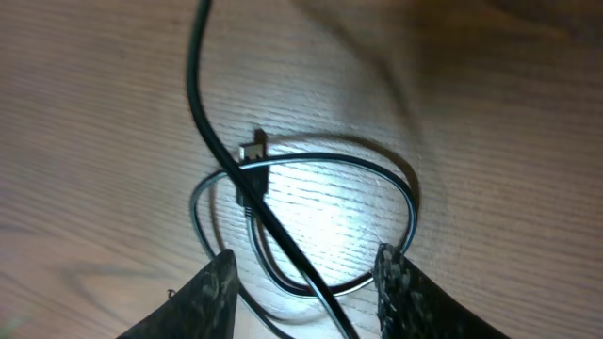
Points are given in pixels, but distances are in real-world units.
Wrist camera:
Distance between the spot at pixel <456, 128> and the spot at pixel <279, 143> please
Answer:
About 0.083 m
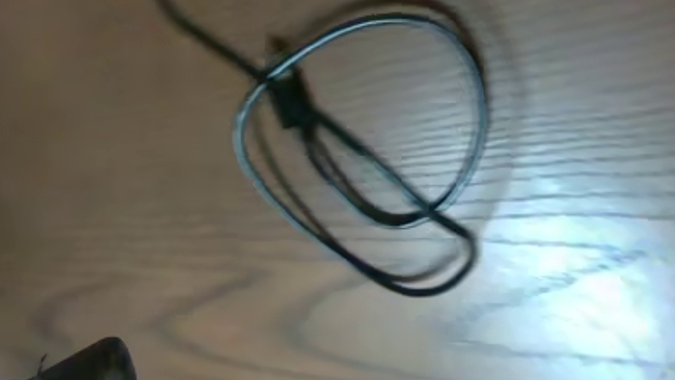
Distance between the spot at pixel <605, 370> and the spot at pixel <508, 153> please
Answer:
About 0.120 m
